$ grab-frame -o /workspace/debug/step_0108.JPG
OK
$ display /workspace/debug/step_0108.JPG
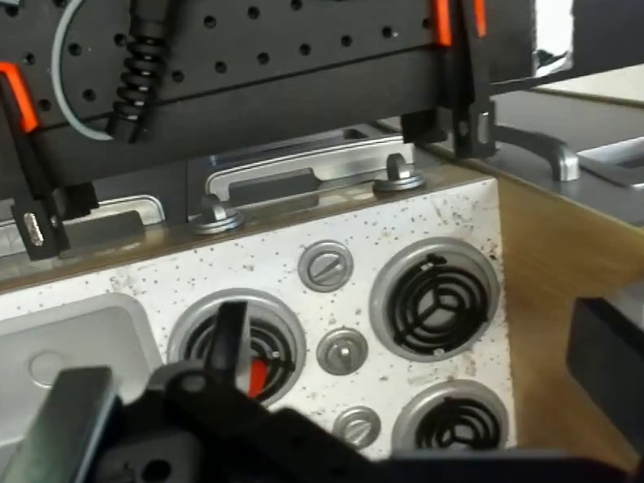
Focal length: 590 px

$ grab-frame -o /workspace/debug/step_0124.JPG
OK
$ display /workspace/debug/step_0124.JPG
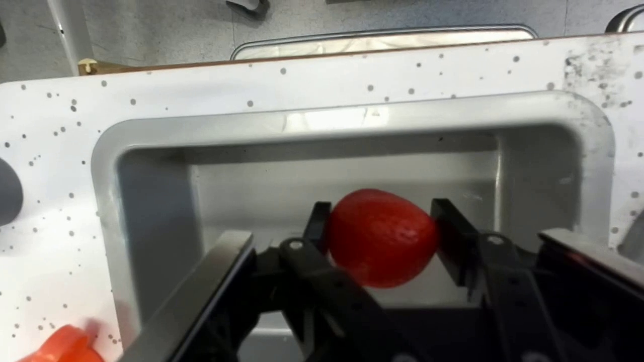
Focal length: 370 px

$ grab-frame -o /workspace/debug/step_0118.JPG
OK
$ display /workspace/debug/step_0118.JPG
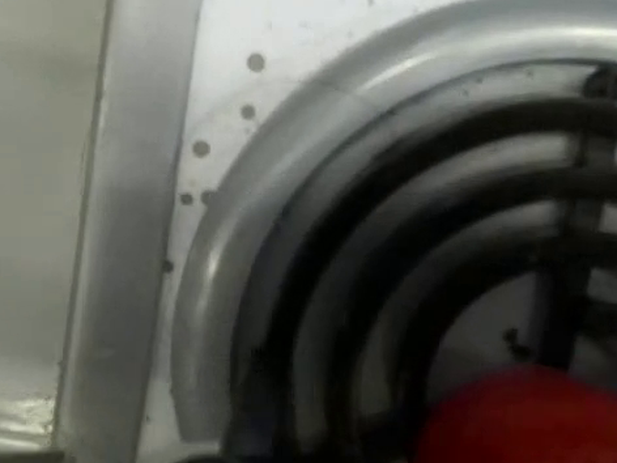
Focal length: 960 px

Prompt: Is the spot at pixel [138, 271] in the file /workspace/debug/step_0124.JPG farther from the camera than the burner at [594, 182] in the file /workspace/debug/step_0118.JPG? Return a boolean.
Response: true

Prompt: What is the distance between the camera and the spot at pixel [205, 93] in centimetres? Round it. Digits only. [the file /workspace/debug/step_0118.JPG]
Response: 17

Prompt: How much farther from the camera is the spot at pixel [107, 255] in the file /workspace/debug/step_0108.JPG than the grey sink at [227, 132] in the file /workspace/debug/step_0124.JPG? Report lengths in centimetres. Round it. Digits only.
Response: 37

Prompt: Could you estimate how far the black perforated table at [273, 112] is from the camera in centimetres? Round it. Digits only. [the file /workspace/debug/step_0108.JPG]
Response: 36

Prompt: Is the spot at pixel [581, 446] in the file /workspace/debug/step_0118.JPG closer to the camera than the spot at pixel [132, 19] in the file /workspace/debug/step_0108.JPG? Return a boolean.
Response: true

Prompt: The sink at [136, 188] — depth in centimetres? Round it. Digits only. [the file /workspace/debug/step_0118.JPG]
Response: 17

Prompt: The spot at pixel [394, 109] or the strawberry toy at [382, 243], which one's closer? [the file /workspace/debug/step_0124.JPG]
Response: strawberry toy at [382, 243]

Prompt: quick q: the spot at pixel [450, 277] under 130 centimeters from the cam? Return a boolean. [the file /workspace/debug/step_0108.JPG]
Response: true

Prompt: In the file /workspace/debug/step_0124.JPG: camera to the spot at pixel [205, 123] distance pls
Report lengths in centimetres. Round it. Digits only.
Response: 19

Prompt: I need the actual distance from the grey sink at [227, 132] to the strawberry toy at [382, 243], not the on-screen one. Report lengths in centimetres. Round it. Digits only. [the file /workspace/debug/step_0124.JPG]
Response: 10

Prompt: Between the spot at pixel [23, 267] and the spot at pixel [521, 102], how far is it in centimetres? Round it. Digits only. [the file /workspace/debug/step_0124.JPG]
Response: 29

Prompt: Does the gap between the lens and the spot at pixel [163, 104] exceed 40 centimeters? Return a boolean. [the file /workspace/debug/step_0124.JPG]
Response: false

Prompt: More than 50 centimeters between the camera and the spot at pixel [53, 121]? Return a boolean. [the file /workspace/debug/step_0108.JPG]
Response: false

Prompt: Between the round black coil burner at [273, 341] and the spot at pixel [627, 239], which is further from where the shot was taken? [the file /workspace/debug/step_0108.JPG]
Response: round black coil burner at [273, 341]

